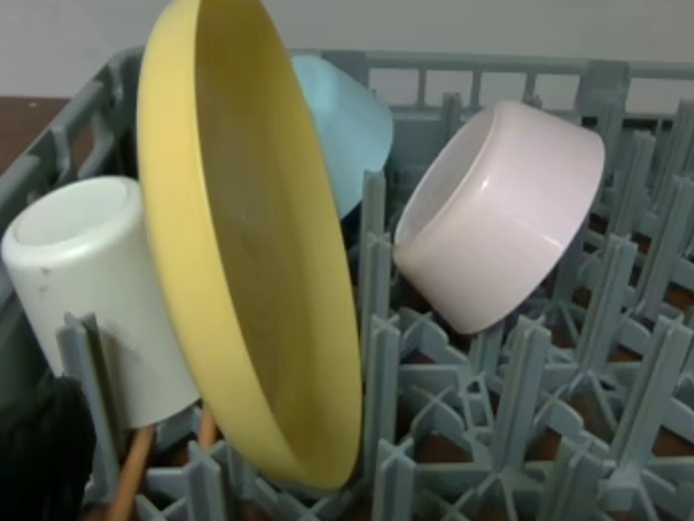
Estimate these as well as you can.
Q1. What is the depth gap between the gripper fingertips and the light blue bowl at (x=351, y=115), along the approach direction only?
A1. About 25.6 cm along the axis.

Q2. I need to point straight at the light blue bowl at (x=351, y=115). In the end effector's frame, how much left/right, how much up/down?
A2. The gripper should go 2.8 cm left and 3.3 cm down.

